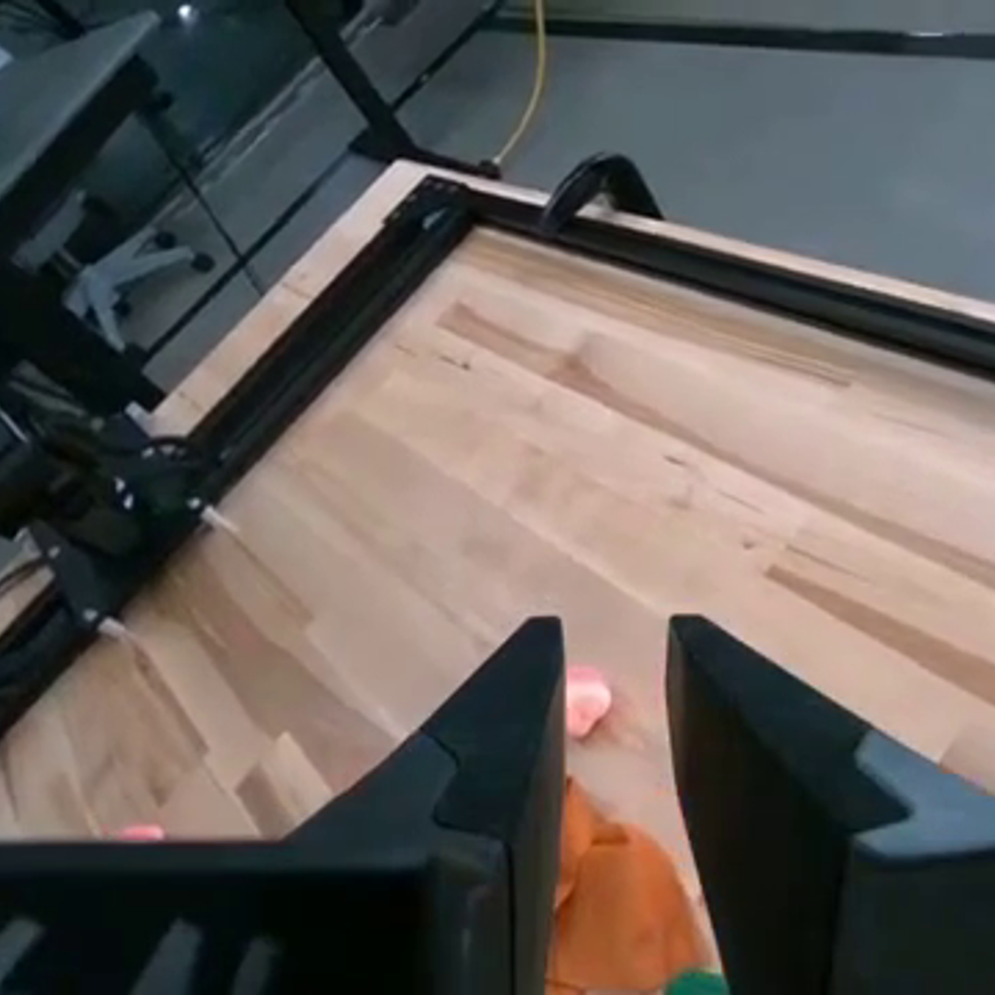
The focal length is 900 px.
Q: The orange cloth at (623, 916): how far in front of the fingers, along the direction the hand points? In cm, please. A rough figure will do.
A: 18
